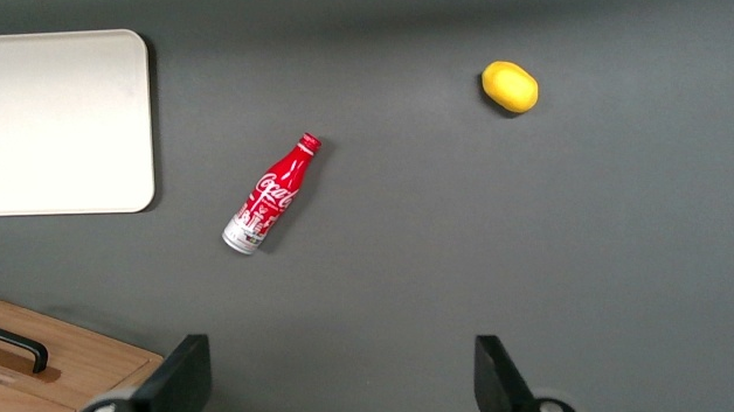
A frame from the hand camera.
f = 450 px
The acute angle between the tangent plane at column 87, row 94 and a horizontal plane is 0°.
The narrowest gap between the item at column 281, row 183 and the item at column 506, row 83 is 0.240 m.
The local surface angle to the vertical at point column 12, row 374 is 1°.
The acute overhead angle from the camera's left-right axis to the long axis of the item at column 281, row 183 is 53°.
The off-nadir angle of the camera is 5°.
